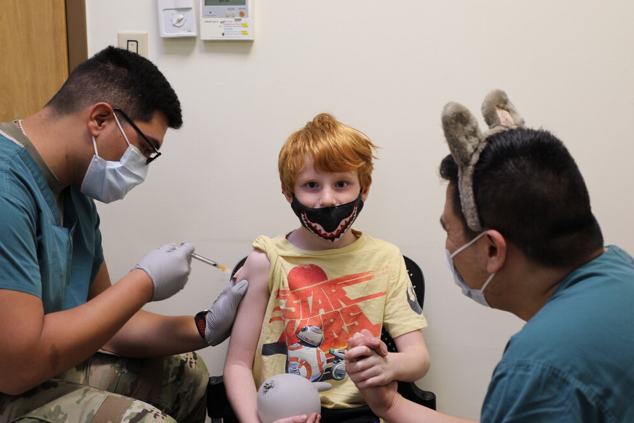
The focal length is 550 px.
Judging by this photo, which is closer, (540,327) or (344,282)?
(540,327)

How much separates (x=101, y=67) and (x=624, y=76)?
1.55 meters

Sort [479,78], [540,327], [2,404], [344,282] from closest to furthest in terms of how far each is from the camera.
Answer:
1. [540,327]
2. [2,404]
3. [344,282]
4. [479,78]

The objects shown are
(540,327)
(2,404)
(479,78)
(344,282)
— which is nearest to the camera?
(540,327)

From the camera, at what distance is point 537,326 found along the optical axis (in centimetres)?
82

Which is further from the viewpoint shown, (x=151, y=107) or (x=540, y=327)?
(x=151, y=107)

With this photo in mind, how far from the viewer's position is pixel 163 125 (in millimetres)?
1452

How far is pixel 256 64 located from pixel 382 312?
92cm

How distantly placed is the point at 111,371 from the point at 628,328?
1.29 m

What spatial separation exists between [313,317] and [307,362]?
0.38 feet

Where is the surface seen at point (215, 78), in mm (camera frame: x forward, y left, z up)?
(1860, 339, 447)

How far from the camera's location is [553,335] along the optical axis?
0.79 meters

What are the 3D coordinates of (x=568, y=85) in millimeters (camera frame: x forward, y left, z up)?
(1750, -801, 400)

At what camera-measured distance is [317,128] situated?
1476 millimetres

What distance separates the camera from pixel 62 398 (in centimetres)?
124

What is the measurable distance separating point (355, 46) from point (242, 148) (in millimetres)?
503

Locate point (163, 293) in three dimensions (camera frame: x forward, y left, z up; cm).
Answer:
(140, 39, -21)

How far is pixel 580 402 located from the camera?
0.76m

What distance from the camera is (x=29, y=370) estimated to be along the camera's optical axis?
113 cm

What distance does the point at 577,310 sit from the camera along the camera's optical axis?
0.81m

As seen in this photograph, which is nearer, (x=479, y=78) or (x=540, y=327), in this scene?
(x=540, y=327)

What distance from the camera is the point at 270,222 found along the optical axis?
6.20 ft

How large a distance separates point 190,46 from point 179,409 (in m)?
1.16
